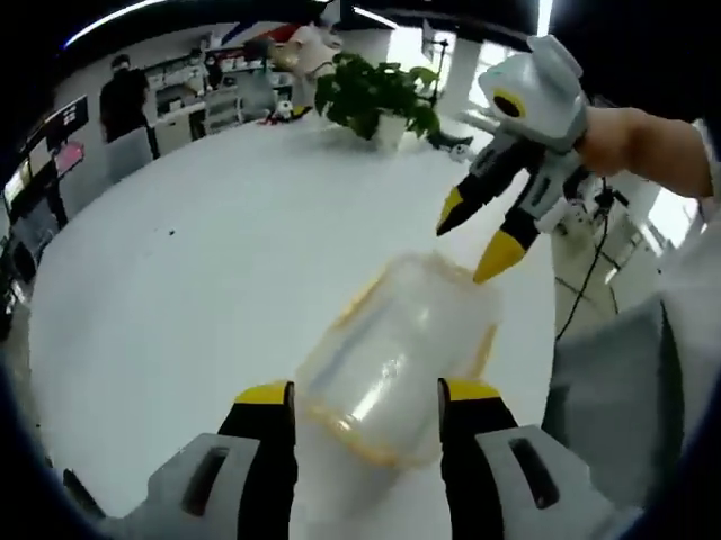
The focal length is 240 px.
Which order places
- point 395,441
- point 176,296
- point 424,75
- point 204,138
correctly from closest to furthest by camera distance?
point 395,441 < point 176,296 < point 424,75 < point 204,138

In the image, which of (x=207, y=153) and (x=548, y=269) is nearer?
(x=548, y=269)

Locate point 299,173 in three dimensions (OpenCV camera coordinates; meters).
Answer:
(-0.145, -0.209, 0.472)

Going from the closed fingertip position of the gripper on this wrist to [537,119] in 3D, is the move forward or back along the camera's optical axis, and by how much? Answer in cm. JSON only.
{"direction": "back", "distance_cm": 1.9}

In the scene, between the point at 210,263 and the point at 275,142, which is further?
the point at 275,142

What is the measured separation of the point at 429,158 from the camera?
0.650 metres

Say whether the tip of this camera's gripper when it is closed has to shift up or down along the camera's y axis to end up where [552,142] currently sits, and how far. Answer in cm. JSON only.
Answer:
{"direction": "up", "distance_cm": 14.2}

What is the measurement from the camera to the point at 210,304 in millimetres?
239

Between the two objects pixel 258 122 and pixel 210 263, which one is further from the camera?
pixel 258 122

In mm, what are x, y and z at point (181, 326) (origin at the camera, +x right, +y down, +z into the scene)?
(-214, 65, 212)

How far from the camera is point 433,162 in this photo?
628 millimetres

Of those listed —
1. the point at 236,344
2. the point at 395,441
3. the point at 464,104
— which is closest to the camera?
the point at 395,441

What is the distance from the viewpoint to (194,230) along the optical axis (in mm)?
319

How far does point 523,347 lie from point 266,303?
1.063 feet

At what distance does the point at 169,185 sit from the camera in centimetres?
42.0

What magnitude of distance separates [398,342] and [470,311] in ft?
0.360

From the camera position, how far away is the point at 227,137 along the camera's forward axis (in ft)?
2.158

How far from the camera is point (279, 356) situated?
0.709 feet

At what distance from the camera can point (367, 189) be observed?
1.488 ft

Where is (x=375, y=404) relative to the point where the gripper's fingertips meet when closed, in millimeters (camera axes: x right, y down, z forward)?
(11, 73, 72)

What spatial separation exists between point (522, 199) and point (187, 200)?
1.786 feet

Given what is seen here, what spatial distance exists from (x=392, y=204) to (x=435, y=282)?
0.187m

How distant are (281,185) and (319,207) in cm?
11.7

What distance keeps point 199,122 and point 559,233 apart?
14.243 ft

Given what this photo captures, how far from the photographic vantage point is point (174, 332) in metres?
0.204

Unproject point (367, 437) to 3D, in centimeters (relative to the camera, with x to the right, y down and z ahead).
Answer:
(0.1, 14.6, 17.4)

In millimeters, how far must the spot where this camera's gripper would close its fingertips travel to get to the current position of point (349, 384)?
101
